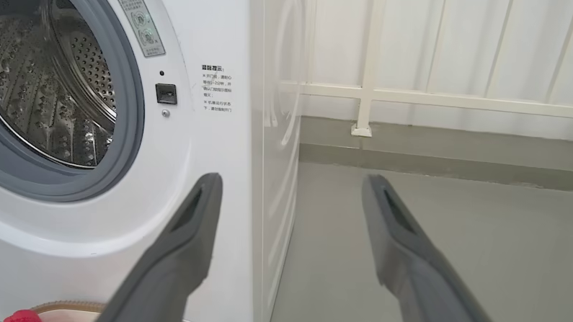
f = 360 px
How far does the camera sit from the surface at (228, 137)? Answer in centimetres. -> 37.6
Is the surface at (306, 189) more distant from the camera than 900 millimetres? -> yes
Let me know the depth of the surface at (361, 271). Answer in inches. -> 32.2
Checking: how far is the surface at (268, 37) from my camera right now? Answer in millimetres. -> 379
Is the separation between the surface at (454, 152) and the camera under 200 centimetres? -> yes
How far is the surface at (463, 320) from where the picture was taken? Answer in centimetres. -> 6.2
